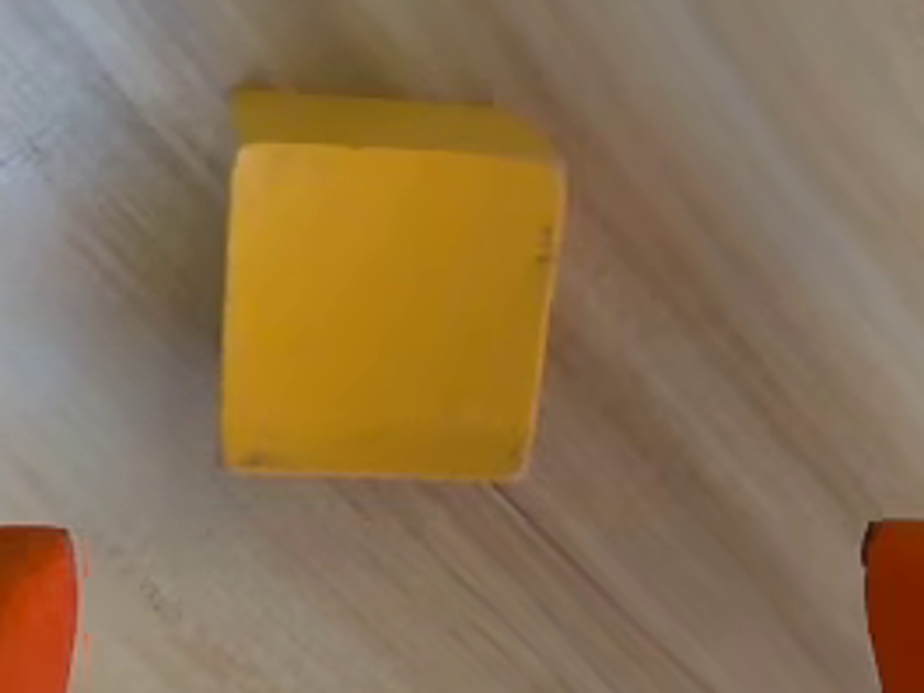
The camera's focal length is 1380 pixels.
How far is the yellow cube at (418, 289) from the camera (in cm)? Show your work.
Real size ≈ 3.8 cm
Opposite edges: (226, 279), (551, 296)
Size in the image = sqrt((551 - 226)^2 + (296 - 279)^2) = 325 px
Depth = focal length * real size / size in the image = 1380 * 3.8 / 325 = 16.1 cm
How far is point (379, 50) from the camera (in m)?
0.186
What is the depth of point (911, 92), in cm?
19.9
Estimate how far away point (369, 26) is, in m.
0.184
